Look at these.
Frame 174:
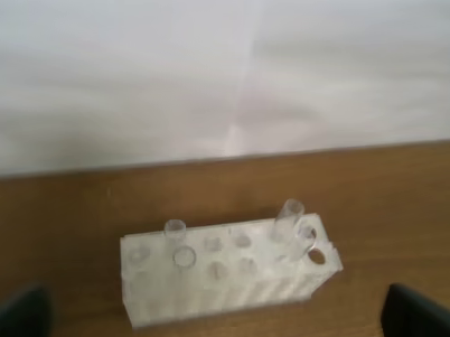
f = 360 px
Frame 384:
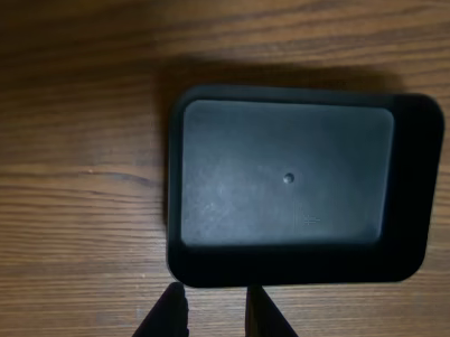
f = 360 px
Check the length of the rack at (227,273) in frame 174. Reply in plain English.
It's about 18.2 centimetres long.
